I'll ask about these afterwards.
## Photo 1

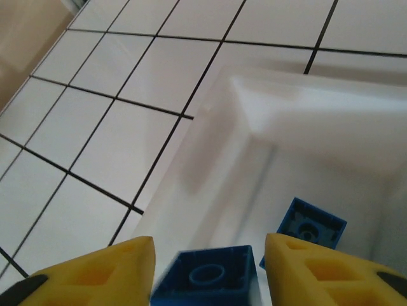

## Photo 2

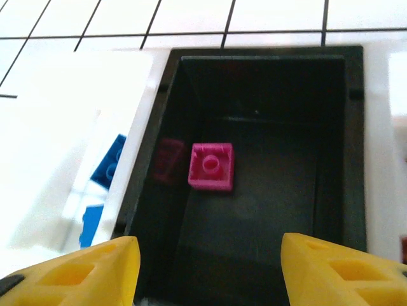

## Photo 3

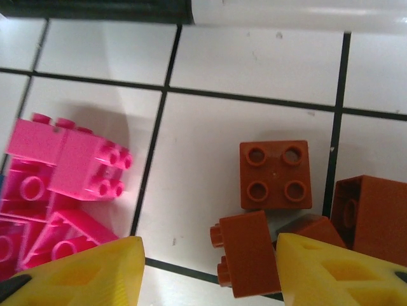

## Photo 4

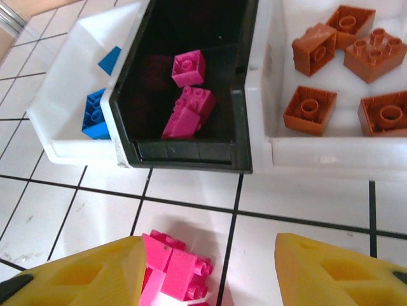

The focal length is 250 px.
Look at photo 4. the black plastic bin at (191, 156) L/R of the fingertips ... left
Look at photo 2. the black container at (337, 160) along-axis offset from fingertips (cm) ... 5
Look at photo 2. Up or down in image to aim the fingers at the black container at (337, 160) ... up
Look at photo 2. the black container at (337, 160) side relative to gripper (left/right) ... right
